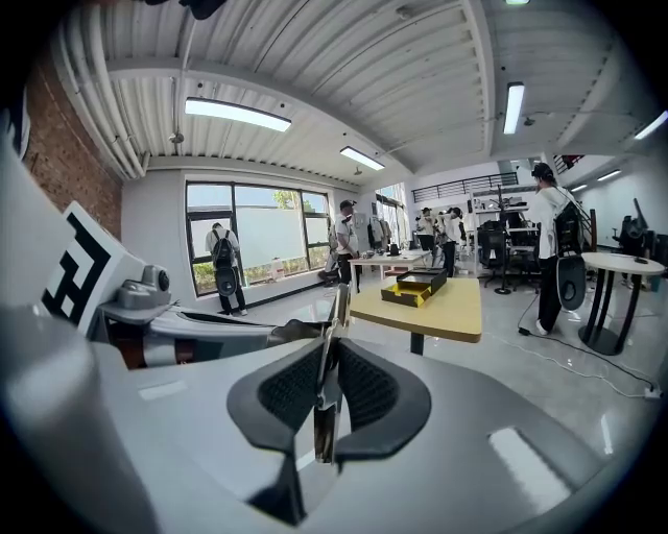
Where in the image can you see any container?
(414, 286)
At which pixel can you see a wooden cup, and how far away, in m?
not in this picture
